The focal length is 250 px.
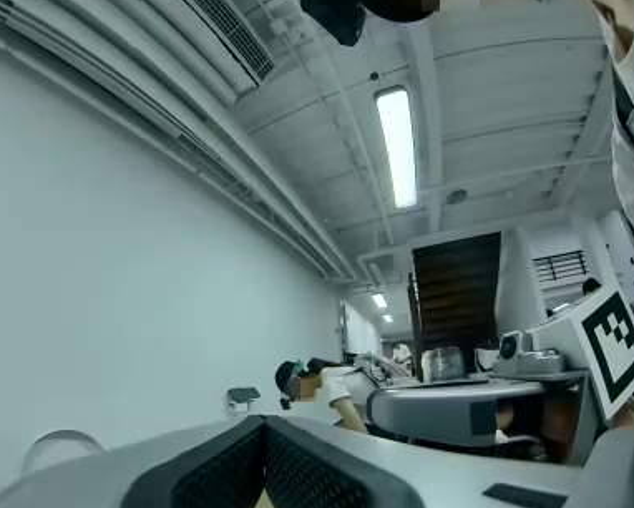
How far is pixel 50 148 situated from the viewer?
28.36 inches

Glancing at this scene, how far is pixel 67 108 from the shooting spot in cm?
81.0

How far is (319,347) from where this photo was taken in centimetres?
324.9

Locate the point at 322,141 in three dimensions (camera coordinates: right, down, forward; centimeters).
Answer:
(7.1, -95.6, 213.2)

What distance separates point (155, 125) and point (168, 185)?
414mm

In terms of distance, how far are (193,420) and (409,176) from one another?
7.518ft

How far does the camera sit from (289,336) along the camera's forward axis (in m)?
2.498

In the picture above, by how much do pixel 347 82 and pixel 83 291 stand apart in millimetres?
2015

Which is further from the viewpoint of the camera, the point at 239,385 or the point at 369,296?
the point at 369,296

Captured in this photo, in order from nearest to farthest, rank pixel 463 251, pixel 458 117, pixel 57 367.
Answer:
pixel 57 367, pixel 458 117, pixel 463 251

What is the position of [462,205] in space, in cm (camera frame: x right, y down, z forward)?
(176.2, -61.8, 299.5)

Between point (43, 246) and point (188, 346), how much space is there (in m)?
0.914

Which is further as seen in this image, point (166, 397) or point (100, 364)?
point (166, 397)

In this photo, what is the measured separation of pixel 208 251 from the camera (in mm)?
1628

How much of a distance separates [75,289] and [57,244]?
20.9 centimetres

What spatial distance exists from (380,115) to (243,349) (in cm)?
184.0

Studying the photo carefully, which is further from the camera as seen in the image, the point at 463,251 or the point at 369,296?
the point at 369,296

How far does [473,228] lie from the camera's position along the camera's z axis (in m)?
3.267

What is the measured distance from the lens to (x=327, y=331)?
3.747m

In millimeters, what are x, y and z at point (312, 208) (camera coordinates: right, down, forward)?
(-41, -536, 2983)

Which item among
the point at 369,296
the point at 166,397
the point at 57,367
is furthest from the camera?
the point at 369,296

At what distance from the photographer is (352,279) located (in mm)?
4133

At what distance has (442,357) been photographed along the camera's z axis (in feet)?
11.313
